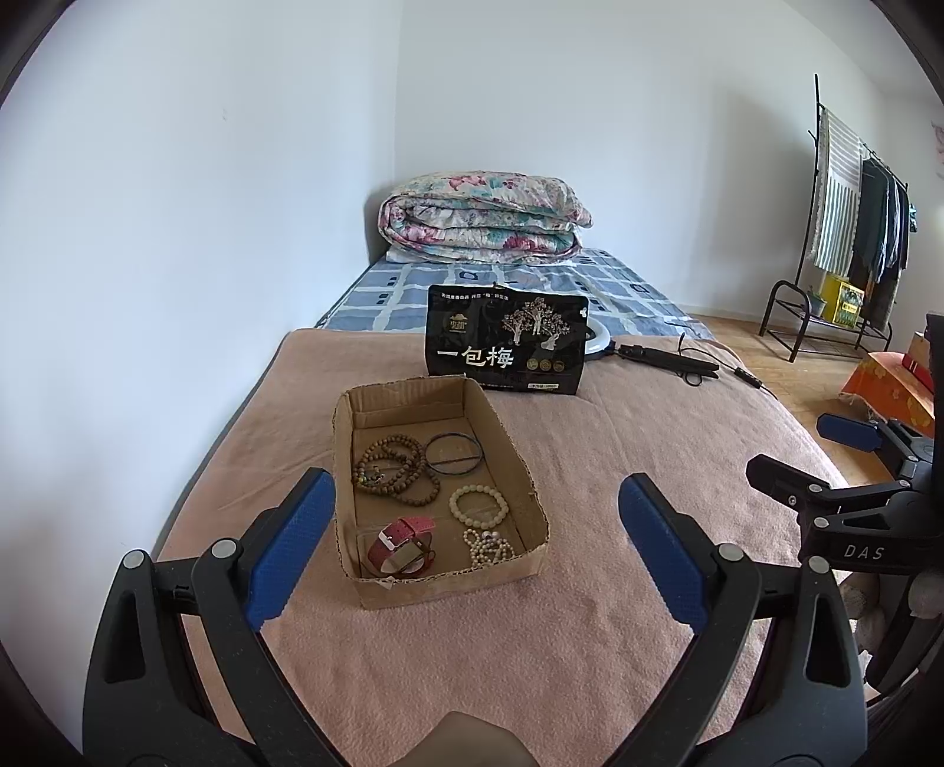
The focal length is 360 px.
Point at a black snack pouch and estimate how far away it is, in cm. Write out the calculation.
Position in the image: (507, 348)
Opposite edges: (425, 330), (585, 346)
Size in pixels = sqrt((585 - 425)**2 + (346 - 330)**2) = 161 px
Actual size ~ 23.6 cm
Depth = focal length * actual size / size in pixels = 360 * 23.6 / 161 = 52.8 cm
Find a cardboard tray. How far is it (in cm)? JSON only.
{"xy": [383, 582], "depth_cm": 22.1}
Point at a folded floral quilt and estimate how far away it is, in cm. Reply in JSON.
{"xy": [484, 219], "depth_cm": 116.5}
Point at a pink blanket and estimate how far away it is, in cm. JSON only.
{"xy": [531, 649], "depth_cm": 23.0}
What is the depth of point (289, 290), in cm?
64.4
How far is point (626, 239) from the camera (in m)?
1.654
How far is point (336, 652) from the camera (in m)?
0.214
